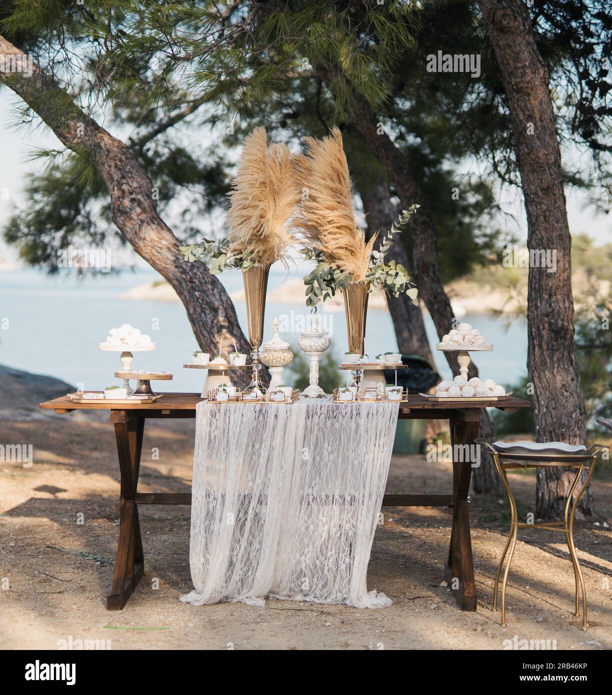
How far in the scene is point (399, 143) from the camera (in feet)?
21.8

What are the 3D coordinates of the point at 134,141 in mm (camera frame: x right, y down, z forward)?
(-1376, -1653, 6379)

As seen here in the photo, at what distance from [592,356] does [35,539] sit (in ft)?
19.1

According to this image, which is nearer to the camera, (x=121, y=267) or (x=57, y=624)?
(x=57, y=624)

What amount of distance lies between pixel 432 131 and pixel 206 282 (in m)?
2.59

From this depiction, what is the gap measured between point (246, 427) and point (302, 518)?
0.45m

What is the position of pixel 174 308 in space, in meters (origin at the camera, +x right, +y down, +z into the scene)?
(-4.54, -1.36, 27.53)

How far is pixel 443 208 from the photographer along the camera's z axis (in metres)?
7.20

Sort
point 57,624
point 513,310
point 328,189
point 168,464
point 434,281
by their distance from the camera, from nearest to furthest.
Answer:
point 57,624 < point 328,189 < point 434,281 < point 168,464 < point 513,310

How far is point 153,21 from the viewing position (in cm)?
403

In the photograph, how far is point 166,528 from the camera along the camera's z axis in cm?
473

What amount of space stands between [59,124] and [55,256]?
234 cm

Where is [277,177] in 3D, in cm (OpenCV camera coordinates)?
(-13, -78, 365)

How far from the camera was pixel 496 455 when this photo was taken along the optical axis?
10.3 feet

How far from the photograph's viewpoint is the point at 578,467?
3.17 meters

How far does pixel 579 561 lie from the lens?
4.06m

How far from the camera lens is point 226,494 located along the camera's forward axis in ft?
10.9

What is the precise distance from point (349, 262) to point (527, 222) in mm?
1690

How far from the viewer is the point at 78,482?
6039 millimetres

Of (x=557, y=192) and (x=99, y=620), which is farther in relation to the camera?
(x=557, y=192)

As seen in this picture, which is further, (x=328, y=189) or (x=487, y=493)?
(x=487, y=493)

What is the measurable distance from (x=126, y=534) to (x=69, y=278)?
405 centimetres

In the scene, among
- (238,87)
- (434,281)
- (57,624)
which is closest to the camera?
(57,624)
